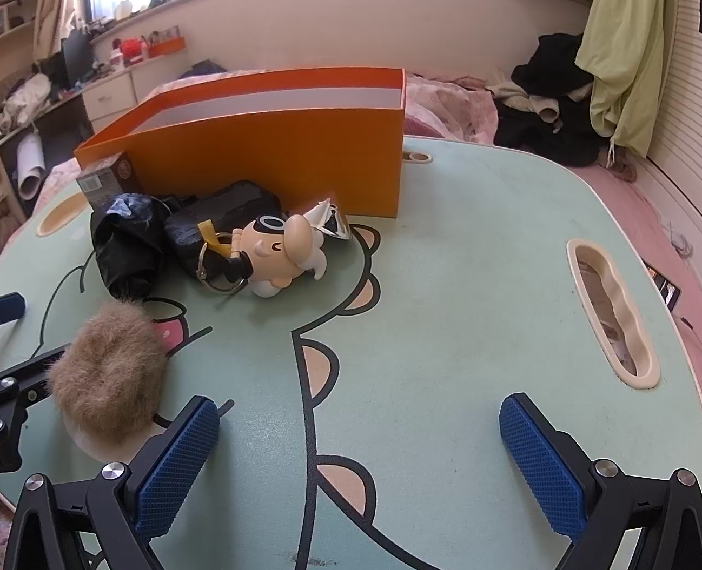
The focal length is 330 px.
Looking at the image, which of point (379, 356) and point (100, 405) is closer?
point (100, 405)

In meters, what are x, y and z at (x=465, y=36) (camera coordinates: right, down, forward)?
(0.452, -1.015, 1.014)

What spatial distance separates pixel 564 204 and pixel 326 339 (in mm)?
210

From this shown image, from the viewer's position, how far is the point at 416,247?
0.586 ft

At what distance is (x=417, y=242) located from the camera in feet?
0.596

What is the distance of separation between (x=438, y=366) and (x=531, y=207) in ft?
0.505

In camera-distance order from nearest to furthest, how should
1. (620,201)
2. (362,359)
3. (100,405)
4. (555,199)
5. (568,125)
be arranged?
(100,405) → (362,359) → (555,199) → (620,201) → (568,125)

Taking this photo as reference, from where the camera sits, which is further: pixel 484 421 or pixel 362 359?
pixel 362 359

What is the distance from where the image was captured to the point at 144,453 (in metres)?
0.070

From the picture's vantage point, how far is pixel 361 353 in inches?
5.25

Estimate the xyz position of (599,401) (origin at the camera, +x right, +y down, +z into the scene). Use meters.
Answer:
(0.108, 0.049, 0.109)

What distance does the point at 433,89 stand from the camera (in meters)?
0.697

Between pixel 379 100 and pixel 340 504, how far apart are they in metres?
0.278

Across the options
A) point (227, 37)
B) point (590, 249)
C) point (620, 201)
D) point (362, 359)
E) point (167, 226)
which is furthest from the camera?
point (227, 37)

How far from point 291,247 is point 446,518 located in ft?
0.387

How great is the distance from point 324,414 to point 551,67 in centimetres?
129.5

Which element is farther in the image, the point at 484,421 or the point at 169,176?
the point at 169,176

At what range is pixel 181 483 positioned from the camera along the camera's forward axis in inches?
2.95

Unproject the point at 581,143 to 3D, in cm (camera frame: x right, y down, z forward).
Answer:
(70.3, -44.9, 78.1)

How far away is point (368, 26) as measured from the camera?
1.075m

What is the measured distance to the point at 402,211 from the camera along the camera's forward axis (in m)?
0.202

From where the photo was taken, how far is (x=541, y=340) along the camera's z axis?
0.134 meters
